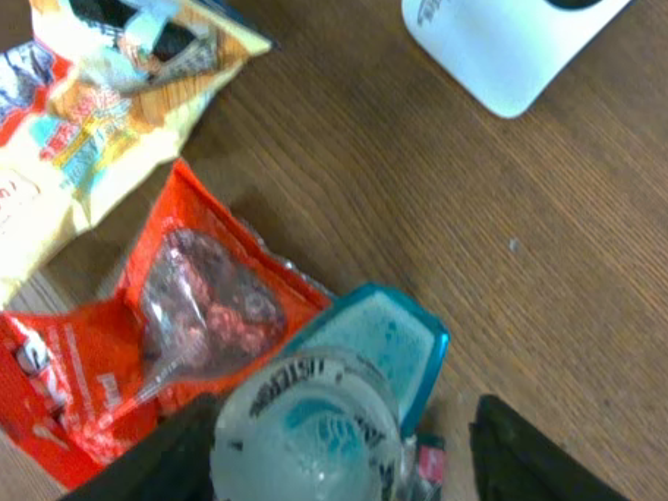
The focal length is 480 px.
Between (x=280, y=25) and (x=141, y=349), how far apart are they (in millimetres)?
195

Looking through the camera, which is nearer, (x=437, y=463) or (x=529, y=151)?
(x=437, y=463)

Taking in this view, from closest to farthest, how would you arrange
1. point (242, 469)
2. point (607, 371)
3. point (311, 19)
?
1. point (242, 469)
2. point (607, 371)
3. point (311, 19)

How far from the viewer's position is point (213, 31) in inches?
7.83

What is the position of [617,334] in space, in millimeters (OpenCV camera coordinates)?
(146, 43, 240)

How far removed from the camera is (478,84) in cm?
25.1

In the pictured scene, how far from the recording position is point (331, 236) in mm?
258

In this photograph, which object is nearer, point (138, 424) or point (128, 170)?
point (138, 424)

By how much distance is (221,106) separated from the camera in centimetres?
27.3

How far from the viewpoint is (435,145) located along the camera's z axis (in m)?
0.261

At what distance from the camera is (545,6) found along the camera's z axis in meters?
0.198

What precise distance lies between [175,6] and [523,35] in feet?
0.496

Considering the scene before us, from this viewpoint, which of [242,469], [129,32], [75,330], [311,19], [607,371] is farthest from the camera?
[311,19]

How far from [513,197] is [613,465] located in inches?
5.63

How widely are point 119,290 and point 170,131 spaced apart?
0.286 ft

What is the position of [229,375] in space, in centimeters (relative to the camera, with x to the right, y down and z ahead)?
(-4.8, 5.7, 21.8)

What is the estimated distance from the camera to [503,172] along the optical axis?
0.839 ft

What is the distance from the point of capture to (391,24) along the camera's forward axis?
10.75 inches

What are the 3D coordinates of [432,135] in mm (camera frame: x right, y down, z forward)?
(55, -64, 262)

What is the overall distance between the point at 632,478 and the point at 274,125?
26.0 centimetres

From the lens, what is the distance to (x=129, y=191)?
269 mm

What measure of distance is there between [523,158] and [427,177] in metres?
0.054

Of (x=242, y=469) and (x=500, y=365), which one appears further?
(x=500, y=365)
